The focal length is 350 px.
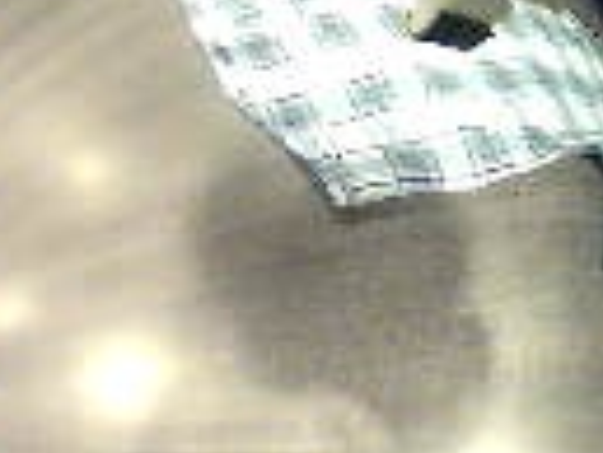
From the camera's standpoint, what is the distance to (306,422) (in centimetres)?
24.8

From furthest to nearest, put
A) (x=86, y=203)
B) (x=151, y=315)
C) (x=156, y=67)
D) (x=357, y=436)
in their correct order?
(x=156, y=67), (x=86, y=203), (x=151, y=315), (x=357, y=436)

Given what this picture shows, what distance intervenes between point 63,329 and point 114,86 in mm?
252

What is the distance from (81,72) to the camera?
33.8 cm

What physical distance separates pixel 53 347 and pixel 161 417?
0.137 meters

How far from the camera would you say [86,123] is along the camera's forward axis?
322mm

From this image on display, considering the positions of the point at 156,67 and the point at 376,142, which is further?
the point at 156,67

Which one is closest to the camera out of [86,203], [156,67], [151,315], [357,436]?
[357,436]

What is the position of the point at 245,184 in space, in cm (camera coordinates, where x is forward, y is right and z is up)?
(29.3, -4.2, 3.3)

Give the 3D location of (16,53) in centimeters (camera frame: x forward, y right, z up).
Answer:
(36.5, -31.3, 26.5)

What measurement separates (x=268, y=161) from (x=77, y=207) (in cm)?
18.2

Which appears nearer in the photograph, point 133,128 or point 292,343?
point 292,343

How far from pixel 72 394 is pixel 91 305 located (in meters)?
0.094

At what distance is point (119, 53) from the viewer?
1.107ft

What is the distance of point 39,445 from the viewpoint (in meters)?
0.241

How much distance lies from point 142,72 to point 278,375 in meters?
0.299

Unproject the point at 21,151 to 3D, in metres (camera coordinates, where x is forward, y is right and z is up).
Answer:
(0.325, -0.289, 0.112)

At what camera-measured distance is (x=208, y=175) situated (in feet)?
0.973

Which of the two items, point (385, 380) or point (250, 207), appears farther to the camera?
point (250, 207)

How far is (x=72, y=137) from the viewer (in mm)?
319

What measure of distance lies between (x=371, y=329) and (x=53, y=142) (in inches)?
13.56

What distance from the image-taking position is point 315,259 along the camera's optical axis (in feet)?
0.909

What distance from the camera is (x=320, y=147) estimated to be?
281 millimetres
